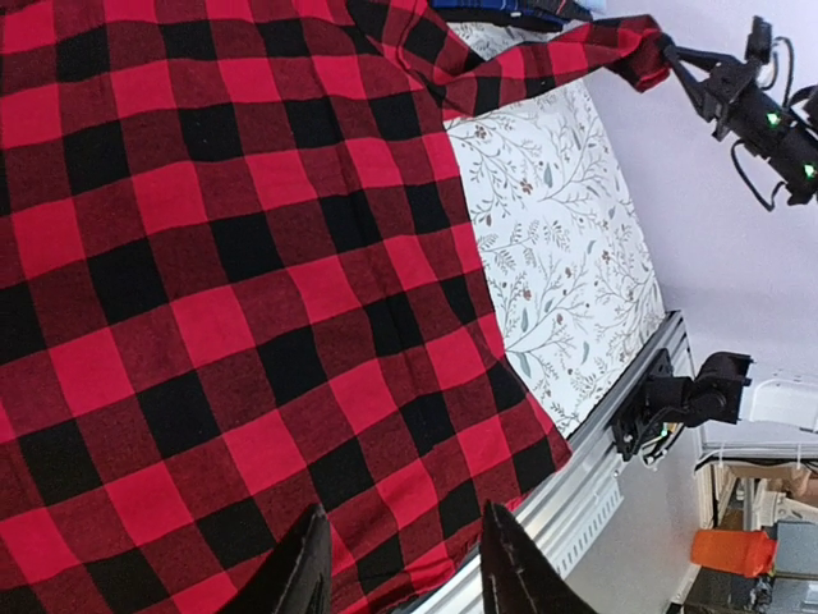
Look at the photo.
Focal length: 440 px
Question: Determine the axial distance between the fingertips and the check cloth at <251, 335>.
Answer: roughly 153 millimeters

Question: Say whether the check cloth at <251, 335> is left of the gripper. Return a boolean.
Answer: true

